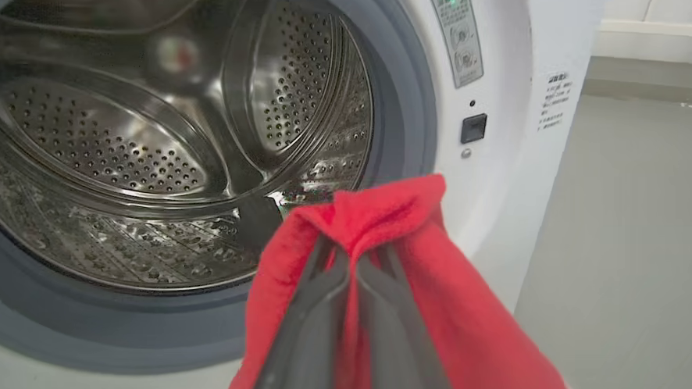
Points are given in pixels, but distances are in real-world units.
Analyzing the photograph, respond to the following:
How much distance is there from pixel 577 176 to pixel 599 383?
608mm

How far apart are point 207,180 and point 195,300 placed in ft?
1.084

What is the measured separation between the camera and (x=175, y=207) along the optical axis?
2.173 ft

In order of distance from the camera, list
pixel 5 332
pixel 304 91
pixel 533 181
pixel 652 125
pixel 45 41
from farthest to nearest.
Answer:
pixel 652 125 → pixel 304 91 → pixel 45 41 → pixel 533 181 → pixel 5 332

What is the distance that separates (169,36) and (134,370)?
0.427 metres

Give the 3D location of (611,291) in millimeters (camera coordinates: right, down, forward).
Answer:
(523, 193, 733)

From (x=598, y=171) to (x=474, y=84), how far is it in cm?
96.7

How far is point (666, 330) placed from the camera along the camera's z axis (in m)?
0.655

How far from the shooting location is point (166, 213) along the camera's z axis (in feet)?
2.126

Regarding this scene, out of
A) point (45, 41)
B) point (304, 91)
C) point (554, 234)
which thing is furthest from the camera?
point (554, 234)

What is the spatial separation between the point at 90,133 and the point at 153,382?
40.1cm

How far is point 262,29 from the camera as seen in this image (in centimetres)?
58.5

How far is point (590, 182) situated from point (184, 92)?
3.283ft

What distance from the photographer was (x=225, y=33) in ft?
1.851

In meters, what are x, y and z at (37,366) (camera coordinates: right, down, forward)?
(-0.226, 0.126, 0.282)

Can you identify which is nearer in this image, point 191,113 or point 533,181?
point 533,181

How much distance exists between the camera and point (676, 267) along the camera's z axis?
2.505 feet

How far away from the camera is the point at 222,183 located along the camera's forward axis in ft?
2.265

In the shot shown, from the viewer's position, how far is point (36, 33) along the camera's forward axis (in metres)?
0.474

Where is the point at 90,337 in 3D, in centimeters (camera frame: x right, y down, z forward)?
(-19.1, 10.8, 29.1)

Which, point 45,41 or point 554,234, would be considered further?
point 554,234

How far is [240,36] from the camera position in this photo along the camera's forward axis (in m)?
0.576

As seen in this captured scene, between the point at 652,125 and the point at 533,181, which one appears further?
the point at 652,125
